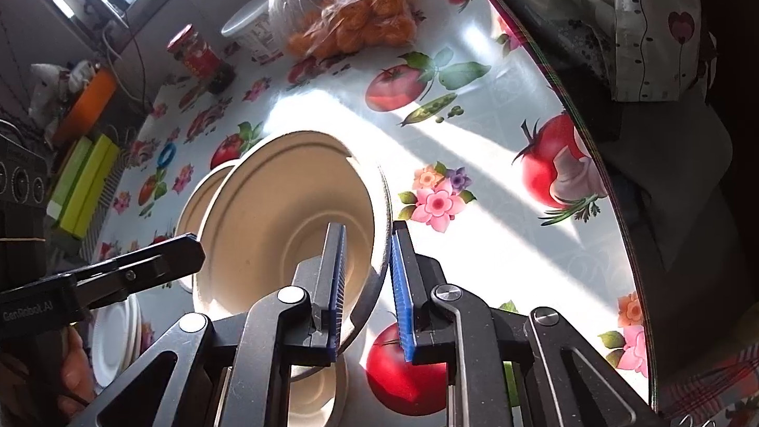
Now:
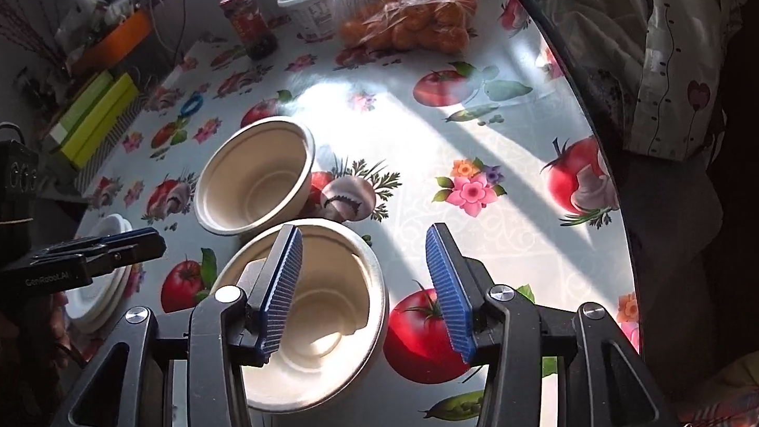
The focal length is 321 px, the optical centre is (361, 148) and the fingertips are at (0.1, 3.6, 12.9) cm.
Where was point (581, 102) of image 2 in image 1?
[547, 72]
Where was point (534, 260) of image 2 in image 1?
[514, 272]
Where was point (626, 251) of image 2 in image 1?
[620, 244]
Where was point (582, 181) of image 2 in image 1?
[560, 168]
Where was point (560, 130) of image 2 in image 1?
[527, 110]
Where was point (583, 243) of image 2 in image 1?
[570, 241]
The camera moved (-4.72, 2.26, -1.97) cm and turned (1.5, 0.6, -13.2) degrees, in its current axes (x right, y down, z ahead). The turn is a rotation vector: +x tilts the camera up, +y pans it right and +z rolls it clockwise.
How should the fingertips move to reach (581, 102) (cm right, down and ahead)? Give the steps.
Same point in image 1: (547, 72)
Lens distortion: too large to triangulate
Estimated depth: about 23.8 cm
Right of the camera: about 19.9 cm
Down from the camera: about -4.1 cm
From the fingertips = (right, down, depth) - fingertips = (19.9, -4.1, 23.8) - (0.1, 3.6, 12.9) = (19.8, -7.7, 10.9) cm
Would the fingertips close on that exact spot? no
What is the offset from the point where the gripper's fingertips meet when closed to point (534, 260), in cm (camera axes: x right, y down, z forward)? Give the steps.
Same point in image 1: (514, 272)
Lens distortion: too large to triangulate
Estimated depth: about 19.0 cm
Right of the camera: about 12.0 cm
Down from the camera: about 7.7 cm
From the fingertips = (right, down, depth) - fingertips = (12.0, 7.7, 19.0) - (0.1, 3.6, 12.9) = (11.9, 4.1, 6.1) cm
Would the fingertips close on that exact spot? no
